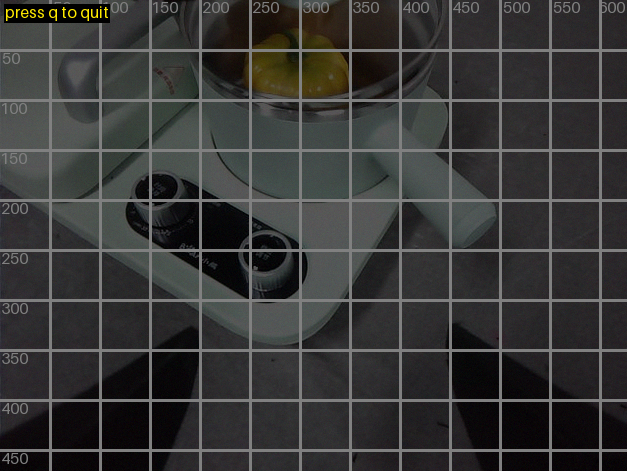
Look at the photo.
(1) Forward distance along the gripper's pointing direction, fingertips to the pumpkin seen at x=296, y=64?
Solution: around 23.0cm
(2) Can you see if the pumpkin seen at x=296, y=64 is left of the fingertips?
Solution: yes
